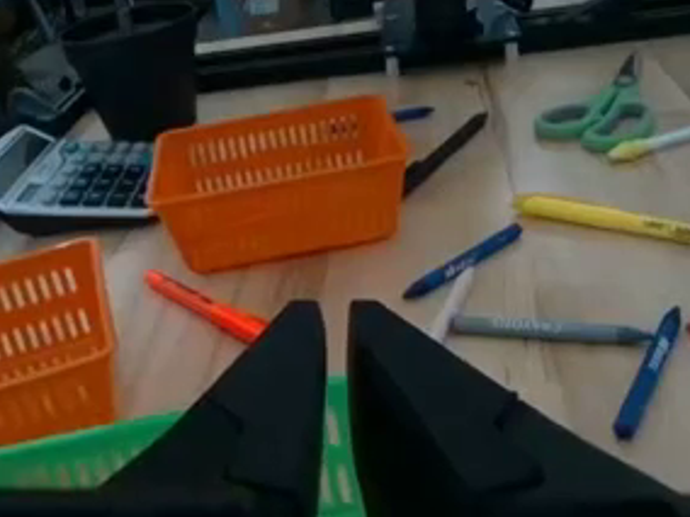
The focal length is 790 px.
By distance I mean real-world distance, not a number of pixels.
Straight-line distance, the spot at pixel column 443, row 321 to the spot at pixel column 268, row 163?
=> approximately 8.0 in
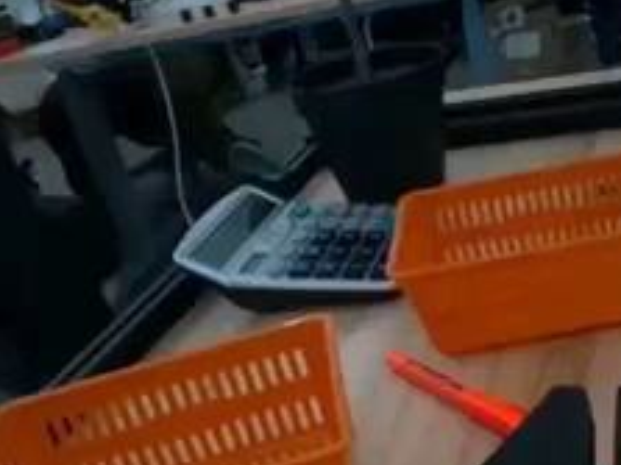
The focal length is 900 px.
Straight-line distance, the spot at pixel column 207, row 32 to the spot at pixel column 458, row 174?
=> approximately 65.4 in
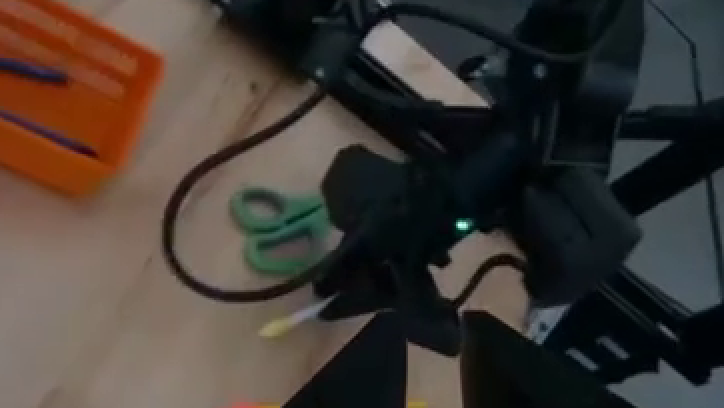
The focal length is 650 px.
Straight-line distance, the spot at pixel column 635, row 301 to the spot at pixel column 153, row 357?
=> approximately 22.6 in
